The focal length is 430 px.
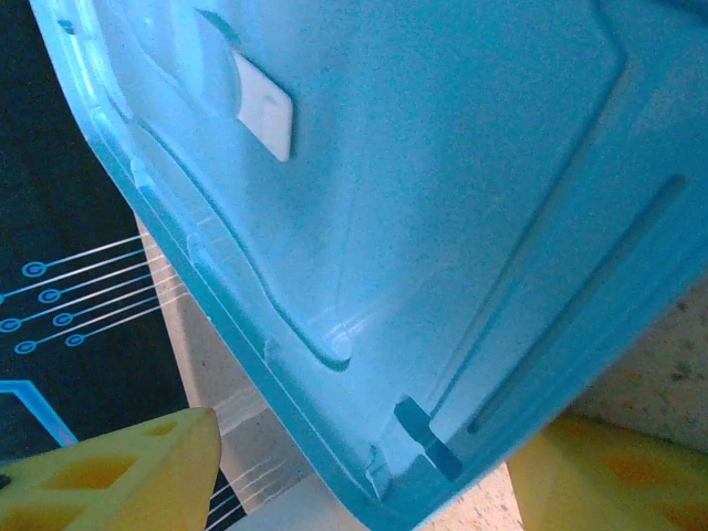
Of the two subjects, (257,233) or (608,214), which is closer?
(608,214)

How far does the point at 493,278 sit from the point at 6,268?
42.7 cm

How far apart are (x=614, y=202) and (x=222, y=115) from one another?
0.406ft

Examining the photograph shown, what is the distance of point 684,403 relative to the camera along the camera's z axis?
0.07 metres

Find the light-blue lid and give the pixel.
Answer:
[443,166]

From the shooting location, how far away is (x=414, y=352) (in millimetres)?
110

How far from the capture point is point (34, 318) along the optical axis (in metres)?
0.41

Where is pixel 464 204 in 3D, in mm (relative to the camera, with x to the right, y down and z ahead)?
(21, -13, 83)

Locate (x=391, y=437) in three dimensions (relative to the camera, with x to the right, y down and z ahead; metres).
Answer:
(0.010, 0.050, 0.128)

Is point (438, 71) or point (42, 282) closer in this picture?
point (438, 71)

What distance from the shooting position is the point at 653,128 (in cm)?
5.6

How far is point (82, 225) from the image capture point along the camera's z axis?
15.04 inches

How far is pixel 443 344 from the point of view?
101mm

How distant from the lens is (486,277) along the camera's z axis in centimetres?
8.5

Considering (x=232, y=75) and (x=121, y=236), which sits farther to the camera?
(x=121, y=236)

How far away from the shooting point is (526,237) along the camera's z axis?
75 mm

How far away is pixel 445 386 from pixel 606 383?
1.44 inches
